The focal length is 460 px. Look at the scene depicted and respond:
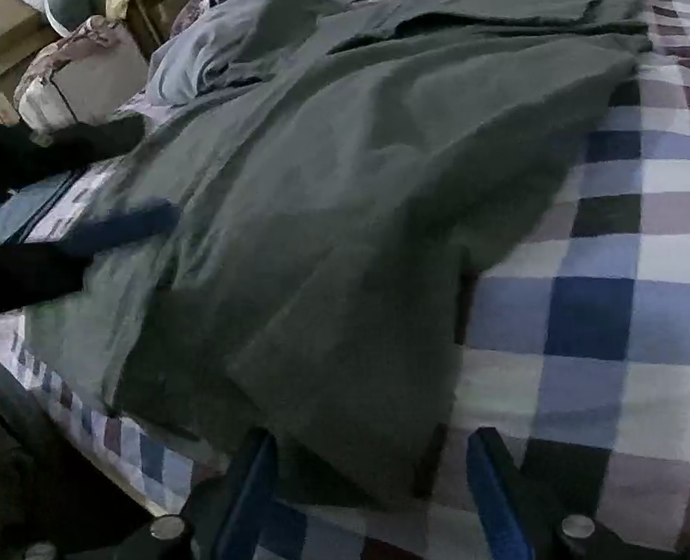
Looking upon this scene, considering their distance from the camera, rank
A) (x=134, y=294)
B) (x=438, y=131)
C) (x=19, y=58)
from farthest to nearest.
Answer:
(x=19, y=58) → (x=134, y=294) → (x=438, y=131)

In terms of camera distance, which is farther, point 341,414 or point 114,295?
point 114,295

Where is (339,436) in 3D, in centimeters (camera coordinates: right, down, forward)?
(-0.2, 4.8, 13.6)

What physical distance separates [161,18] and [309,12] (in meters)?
1.238

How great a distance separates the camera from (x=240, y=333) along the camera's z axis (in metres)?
0.186

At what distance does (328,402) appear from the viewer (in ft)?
0.454

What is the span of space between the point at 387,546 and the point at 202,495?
3.25 inches

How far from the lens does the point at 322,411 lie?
0.452 feet

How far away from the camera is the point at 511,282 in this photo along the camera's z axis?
14.1 centimetres

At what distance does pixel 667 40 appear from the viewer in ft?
0.862

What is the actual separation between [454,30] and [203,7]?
99.5cm

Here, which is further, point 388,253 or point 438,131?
point 438,131

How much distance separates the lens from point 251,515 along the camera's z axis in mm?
89

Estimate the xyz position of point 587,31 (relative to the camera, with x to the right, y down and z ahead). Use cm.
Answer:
(18.0, -19.6, 28.1)

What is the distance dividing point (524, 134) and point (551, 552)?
0.497ft

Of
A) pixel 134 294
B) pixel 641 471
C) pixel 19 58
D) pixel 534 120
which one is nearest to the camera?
pixel 641 471

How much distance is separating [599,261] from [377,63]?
248 mm

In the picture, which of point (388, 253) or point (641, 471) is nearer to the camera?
point (641, 471)

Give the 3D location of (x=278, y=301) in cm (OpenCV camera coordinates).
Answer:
(-2.6, 0.8, 18.1)

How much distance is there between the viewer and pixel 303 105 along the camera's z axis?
0.981ft

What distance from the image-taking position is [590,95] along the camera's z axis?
179 mm

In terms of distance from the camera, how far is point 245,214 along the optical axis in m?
0.231

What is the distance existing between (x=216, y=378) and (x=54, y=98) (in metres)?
1.511
